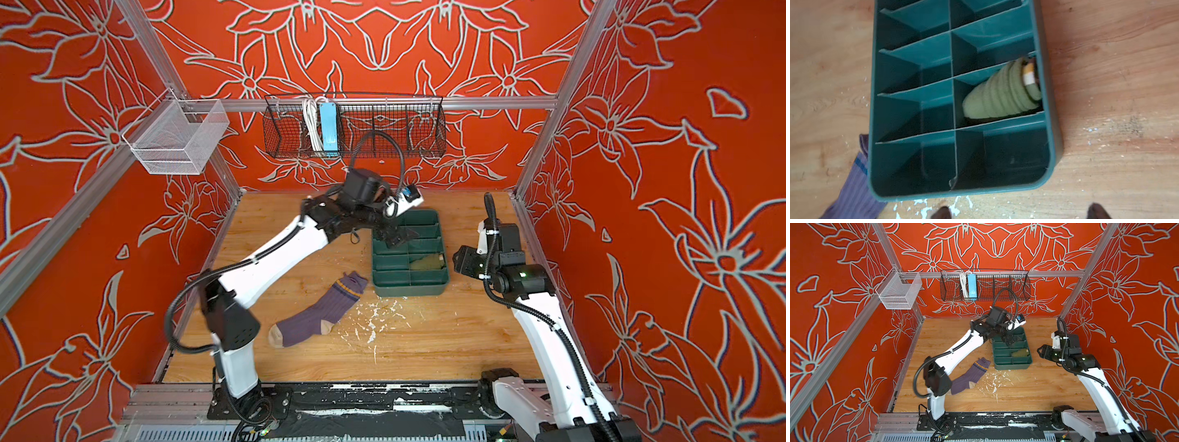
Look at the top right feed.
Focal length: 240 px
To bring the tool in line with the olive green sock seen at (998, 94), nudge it left.
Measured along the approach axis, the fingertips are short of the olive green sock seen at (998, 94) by 0.16 metres.
